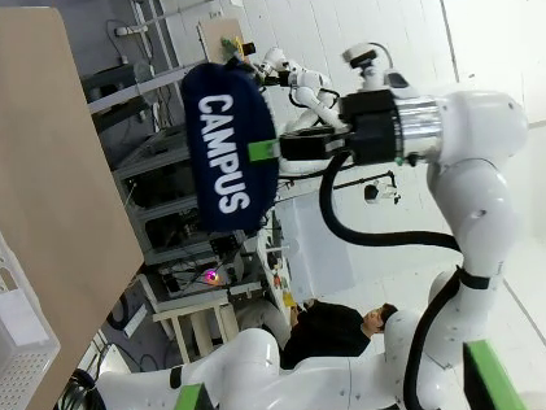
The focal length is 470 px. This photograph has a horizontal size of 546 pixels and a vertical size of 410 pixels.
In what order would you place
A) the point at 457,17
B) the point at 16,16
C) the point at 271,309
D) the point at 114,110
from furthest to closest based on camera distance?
the point at 457,17 → the point at 271,309 → the point at 114,110 → the point at 16,16

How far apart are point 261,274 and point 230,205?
2.01 meters

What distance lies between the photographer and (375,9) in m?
3.43

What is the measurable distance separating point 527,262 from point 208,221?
3756 millimetres

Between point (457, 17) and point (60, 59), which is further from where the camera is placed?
point (457, 17)

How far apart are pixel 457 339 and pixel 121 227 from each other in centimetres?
70.7

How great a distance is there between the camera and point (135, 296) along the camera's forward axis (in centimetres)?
263.3

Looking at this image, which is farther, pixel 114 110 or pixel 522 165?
pixel 522 165

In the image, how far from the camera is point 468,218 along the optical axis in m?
0.53

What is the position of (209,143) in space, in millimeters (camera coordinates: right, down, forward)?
(-75, -73, 550)

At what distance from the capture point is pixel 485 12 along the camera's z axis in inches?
129.20

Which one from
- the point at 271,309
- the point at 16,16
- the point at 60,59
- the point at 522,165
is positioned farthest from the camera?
the point at 522,165

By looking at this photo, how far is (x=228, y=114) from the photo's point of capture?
0.54 metres

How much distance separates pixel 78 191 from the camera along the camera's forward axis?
33.49 inches

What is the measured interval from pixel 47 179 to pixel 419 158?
1.981 ft

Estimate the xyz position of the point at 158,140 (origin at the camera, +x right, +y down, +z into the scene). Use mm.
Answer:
(-695, -392, 2794)

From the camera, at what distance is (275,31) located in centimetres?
359.3

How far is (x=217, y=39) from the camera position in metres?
2.21

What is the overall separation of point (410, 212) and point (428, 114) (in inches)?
133.93

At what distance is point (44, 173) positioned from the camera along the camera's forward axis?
751 mm

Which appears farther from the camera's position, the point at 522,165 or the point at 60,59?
the point at 522,165

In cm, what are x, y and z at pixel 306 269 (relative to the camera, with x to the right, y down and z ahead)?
(17.9, 34.3, 250.5)

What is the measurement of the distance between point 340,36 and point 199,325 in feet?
7.85
